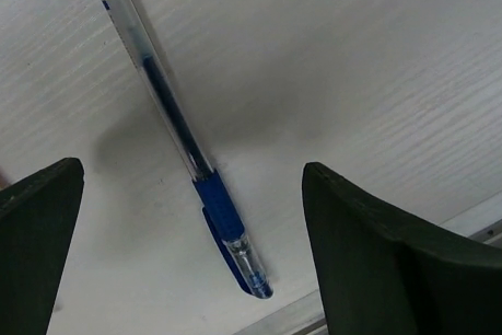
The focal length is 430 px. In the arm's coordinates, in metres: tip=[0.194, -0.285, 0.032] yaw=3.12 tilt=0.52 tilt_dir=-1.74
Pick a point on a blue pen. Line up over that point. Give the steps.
Blue pen: at (225, 224)
Spot straight below the gripper: (188, 156)
Gap right in the picture ≈ 0.015 m
Gap up in the picture ≈ -0.029 m
Picture right, in the arm's axes = (cos(yaw), sin(yaw)) = (cos(3.12), sin(3.12)) = (-1.000, 0.022)
Picture up, in the arm's axes = (-sin(yaw), cos(yaw)) = (-0.022, -1.000)
Move = gap right · picture right + gap up · picture up = 0.015 · (-1.000, 0.022) + (-0.029) · (-0.022, -1.000) = (-0.014, 0.029) m
Target = tip + move = (0.194, -0.285) + (-0.014, 0.029) = (0.180, -0.256) m
Length of the move = √((-0.014)² + 0.029²) = 0.032 m
Lined up before the move (within 0.02 m)? 0.032 ≥ 0.02, so no
